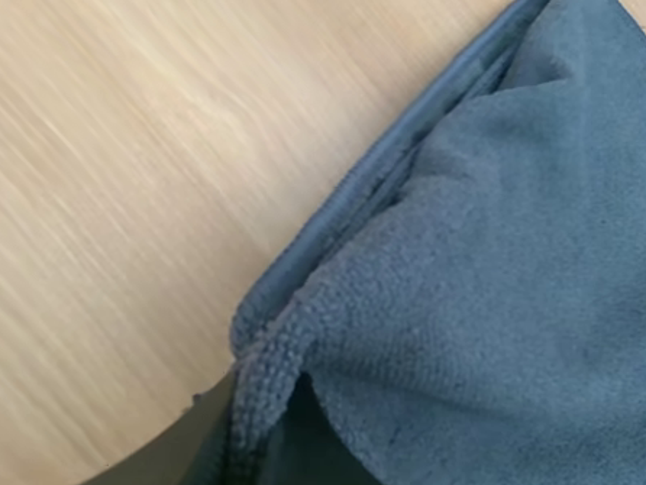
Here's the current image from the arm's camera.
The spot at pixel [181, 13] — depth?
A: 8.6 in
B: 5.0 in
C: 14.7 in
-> A: 8.6 in
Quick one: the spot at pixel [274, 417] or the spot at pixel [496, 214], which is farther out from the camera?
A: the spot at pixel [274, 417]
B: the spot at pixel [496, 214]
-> B: the spot at pixel [496, 214]
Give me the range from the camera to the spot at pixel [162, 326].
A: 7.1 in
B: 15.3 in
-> A: 7.1 in
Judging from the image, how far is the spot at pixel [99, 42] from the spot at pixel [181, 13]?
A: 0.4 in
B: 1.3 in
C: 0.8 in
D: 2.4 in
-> B: 1.3 in
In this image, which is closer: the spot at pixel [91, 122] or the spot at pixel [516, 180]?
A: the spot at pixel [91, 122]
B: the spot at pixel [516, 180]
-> A: the spot at pixel [91, 122]
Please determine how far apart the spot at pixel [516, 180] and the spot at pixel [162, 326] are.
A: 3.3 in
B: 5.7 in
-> B: 5.7 in
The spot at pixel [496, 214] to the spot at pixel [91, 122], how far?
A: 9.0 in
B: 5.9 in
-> B: 5.9 in
